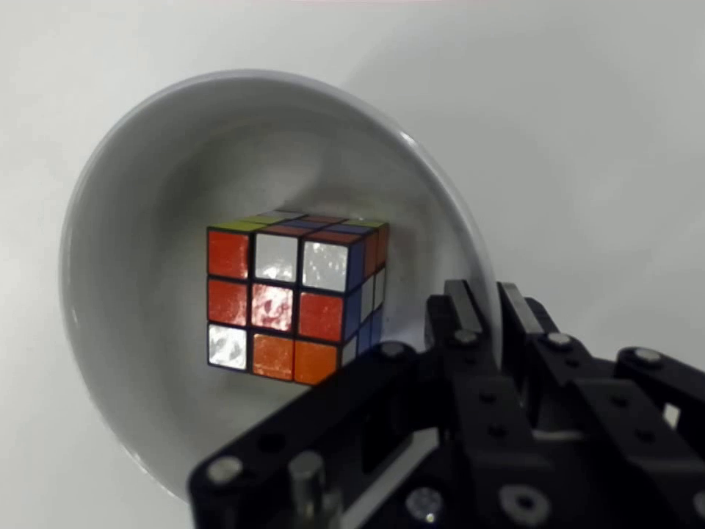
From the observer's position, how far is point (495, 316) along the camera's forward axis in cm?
14.7

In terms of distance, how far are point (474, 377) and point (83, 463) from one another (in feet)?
0.930

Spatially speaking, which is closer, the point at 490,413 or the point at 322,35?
the point at 490,413

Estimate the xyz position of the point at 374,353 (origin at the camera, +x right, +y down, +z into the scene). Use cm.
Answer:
(0.5, 2.2, 12.4)

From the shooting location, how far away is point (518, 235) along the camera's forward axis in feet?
0.854

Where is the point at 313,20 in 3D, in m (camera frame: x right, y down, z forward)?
(-0.018, -0.116, 0.239)

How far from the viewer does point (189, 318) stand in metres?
0.219

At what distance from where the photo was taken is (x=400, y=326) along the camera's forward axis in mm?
219

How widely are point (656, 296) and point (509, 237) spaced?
0.288 feet

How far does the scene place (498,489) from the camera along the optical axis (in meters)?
0.073

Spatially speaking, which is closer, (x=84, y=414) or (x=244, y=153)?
(x=244, y=153)

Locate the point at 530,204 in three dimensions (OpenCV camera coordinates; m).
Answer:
(0.092, -0.031, 0.256)

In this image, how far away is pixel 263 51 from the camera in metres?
0.244

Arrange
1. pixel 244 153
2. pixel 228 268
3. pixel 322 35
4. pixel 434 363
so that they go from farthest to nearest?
pixel 322 35, pixel 244 153, pixel 228 268, pixel 434 363

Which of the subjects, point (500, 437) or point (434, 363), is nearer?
point (500, 437)

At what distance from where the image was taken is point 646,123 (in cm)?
24.6

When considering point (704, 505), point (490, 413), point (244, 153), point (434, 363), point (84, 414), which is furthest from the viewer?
point (84, 414)

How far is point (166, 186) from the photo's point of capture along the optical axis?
199 mm

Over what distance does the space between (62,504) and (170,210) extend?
8.59 inches

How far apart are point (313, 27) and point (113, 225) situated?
13.1cm

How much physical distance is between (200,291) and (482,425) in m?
0.160

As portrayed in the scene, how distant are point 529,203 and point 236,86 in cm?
16.2

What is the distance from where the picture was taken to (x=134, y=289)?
20.4 cm
